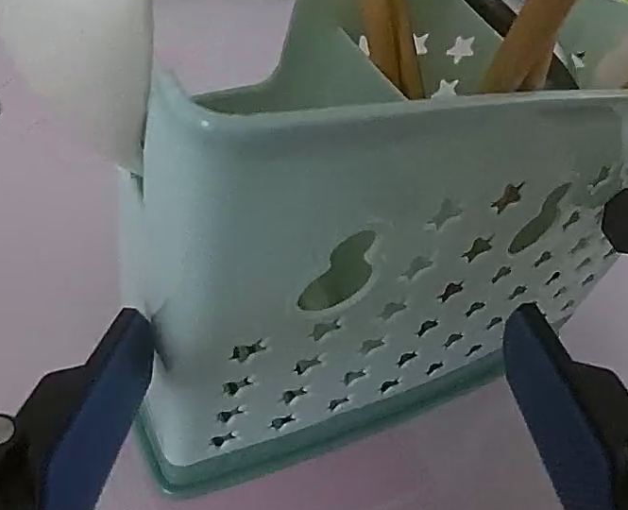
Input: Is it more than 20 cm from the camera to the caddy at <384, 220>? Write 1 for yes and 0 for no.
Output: 0
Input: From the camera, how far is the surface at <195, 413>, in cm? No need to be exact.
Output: 12 cm
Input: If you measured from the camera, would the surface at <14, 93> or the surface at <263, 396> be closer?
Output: the surface at <263, 396>
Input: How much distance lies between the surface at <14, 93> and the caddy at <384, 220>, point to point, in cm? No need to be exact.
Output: 26 cm
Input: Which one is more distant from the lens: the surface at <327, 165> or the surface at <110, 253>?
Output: the surface at <110, 253>
